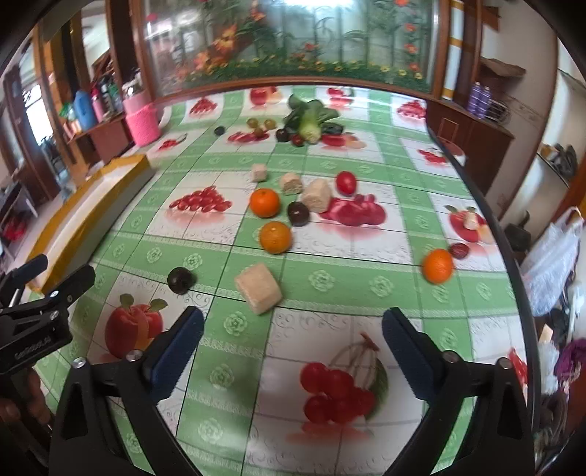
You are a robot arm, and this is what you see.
the dark fruit at (180, 280) ↔ the tomato at (344, 179) distance ... 0.216 meters
estimated width of the beige block at (255, 283) ... 0.027 meters
the tomato at (344, 179) depth value ... 0.264 meters
